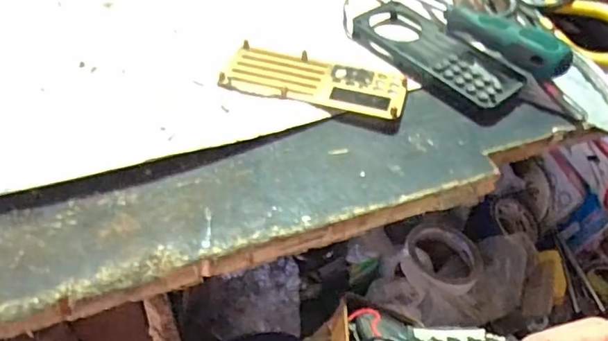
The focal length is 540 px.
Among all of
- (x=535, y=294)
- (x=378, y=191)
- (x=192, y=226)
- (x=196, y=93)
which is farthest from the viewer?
(x=535, y=294)

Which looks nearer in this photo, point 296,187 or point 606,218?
point 296,187

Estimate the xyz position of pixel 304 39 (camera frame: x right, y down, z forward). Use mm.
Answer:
(0, -84, 343)

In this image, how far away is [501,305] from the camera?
407 millimetres

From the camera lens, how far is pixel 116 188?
0.827ft

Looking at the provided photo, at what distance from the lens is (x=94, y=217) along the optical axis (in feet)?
0.784

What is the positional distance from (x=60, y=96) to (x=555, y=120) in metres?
0.280

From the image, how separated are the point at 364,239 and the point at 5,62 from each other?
25.5cm

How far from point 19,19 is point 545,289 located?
0.407m

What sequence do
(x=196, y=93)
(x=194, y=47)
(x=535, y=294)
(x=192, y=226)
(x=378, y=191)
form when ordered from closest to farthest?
(x=192, y=226)
(x=378, y=191)
(x=196, y=93)
(x=194, y=47)
(x=535, y=294)

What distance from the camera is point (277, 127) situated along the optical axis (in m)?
0.287

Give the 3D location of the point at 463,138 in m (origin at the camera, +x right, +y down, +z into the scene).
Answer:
(0.088, -0.017, 0.297)

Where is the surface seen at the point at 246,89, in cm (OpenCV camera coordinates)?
(-3.3, -4.6, 30.6)

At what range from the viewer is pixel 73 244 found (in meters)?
0.229

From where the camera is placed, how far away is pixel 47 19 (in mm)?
336

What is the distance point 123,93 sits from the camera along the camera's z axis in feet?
0.967

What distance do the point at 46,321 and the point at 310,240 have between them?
0.116m

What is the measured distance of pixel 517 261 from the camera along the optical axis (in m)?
0.404

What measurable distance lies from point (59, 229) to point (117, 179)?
1.39 inches

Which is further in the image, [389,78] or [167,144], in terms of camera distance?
[389,78]

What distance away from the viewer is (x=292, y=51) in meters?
0.336

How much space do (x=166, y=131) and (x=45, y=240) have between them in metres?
0.080

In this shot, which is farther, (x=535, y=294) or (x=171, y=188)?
(x=535, y=294)
